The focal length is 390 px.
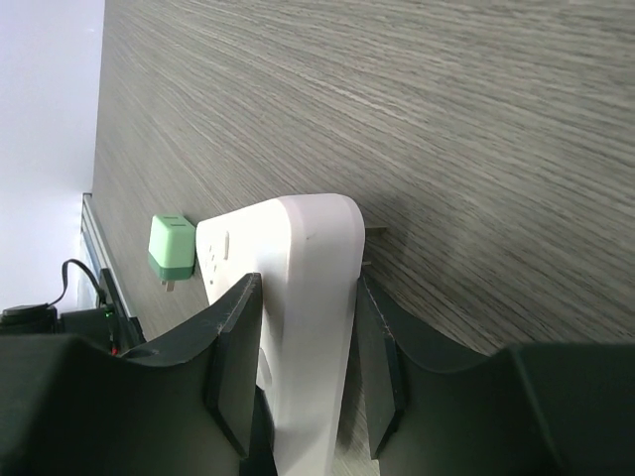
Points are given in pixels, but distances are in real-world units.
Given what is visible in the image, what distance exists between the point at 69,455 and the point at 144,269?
0.43 metres

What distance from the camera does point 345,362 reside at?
0.488 feet

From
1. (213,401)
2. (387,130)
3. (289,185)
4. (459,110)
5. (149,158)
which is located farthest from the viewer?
(149,158)

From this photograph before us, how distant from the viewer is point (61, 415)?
0.113 ft

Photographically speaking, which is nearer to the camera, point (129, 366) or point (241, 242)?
point (129, 366)

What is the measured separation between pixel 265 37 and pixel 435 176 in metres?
0.14

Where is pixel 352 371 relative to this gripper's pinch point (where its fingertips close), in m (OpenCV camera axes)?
(0.018, 0.044, 0.030)

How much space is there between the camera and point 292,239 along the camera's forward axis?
12.7 cm

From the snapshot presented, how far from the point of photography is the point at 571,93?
0.11 metres

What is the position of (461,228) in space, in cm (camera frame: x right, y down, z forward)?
(4.9, -0.3, 13.4)

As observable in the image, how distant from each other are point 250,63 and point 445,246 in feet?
0.56

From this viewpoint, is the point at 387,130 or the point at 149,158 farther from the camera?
the point at 149,158

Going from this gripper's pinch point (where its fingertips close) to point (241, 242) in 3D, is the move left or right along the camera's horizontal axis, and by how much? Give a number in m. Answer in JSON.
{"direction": "left", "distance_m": 0.030}

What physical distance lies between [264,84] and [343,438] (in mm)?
195

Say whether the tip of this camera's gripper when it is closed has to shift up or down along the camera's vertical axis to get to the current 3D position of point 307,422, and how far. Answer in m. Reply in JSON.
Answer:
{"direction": "down", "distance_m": 0.054}

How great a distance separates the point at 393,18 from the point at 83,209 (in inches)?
28.57

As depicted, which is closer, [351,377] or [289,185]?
[351,377]

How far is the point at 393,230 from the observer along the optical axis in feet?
0.52

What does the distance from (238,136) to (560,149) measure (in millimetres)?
191

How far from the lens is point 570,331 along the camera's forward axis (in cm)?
10.9

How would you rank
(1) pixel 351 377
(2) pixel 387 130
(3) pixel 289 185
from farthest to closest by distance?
(3) pixel 289 185
(1) pixel 351 377
(2) pixel 387 130

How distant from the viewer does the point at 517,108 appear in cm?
11.7

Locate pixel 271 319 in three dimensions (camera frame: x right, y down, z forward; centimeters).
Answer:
(-1.7, 3.0, 14.3)

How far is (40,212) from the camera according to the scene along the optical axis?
0.68m

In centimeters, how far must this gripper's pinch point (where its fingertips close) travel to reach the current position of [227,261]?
5.5

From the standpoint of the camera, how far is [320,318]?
0.14m

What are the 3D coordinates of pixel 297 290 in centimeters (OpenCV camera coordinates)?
(-0.7, 1.8, 13.1)
